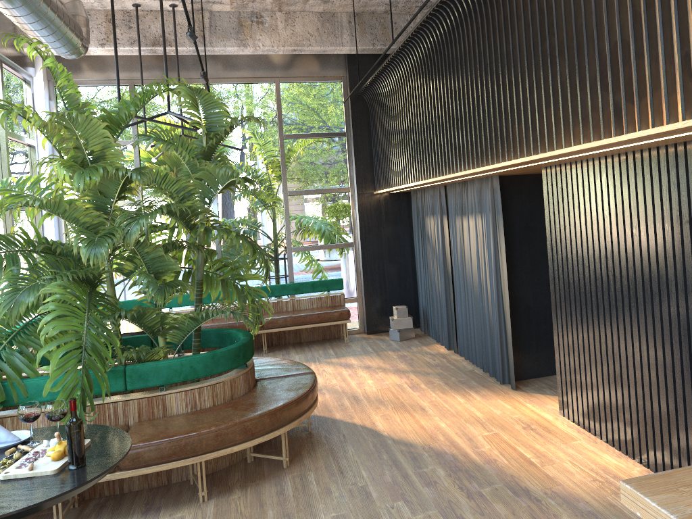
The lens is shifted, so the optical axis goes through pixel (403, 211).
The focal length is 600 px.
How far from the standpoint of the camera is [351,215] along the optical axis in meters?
8.82

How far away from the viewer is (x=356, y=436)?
4745 mm

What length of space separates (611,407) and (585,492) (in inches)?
29.7

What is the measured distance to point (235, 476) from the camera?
13.7ft

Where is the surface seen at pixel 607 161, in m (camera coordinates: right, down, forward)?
(1.37, -0.34, 4.02)

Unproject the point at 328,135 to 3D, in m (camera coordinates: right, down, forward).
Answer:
(-1.09, -1.11, 8.74)

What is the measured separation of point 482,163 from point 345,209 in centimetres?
431

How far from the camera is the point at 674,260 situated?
3.46m

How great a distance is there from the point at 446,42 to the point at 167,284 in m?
3.11

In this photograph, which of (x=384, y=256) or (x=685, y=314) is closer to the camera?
(x=685, y=314)

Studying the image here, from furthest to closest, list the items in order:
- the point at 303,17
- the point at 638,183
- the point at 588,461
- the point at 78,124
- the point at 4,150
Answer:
1. the point at 303,17
2. the point at 4,150
3. the point at 78,124
4. the point at 588,461
5. the point at 638,183

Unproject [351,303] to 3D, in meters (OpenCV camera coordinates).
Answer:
(-0.76, 1.36, 8.85)

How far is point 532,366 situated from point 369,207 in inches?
144

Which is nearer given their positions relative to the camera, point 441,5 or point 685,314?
point 685,314

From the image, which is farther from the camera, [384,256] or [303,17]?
[384,256]

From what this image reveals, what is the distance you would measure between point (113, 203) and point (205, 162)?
2.54ft

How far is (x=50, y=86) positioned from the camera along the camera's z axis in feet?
25.7

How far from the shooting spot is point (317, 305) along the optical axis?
8543 mm

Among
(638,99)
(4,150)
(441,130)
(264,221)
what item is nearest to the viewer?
(638,99)

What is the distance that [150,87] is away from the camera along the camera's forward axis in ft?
16.8

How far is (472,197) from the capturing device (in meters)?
6.26

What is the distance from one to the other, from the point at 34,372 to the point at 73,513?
0.93 meters

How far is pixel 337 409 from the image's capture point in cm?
543
